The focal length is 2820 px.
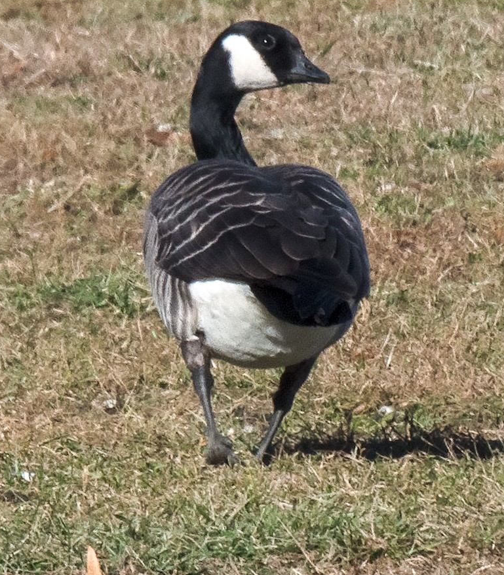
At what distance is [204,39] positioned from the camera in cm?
2129

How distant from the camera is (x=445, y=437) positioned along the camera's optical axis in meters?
11.4

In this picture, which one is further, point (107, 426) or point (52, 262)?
point (52, 262)

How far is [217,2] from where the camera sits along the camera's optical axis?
75.1 feet

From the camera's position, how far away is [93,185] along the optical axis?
55.1 feet

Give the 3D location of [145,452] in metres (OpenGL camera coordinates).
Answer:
(-0.42, -0.65, -11.19)

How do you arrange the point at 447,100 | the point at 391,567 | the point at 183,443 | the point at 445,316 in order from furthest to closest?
the point at 447,100 → the point at 445,316 → the point at 183,443 → the point at 391,567

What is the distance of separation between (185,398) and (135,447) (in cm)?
110

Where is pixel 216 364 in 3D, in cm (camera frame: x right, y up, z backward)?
(-16, -36, -1310)

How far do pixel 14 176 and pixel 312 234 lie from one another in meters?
7.80

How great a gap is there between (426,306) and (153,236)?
2671mm

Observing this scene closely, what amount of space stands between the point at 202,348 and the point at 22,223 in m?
5.62

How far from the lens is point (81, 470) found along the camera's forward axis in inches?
424

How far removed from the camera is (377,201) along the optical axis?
15.9 meters

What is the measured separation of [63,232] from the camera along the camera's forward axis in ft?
52.0

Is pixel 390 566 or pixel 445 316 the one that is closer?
pixel 390 566

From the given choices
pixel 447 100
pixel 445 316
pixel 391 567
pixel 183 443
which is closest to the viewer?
pixel 391 567

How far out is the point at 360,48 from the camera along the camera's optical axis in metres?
20.5

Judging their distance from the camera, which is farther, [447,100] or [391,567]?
[447,100]

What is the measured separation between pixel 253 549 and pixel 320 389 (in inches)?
129

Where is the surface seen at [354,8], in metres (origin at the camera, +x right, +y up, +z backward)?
(0.81, 2.18, -22.04)

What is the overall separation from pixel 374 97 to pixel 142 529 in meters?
9.78

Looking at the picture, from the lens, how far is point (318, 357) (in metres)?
12.8
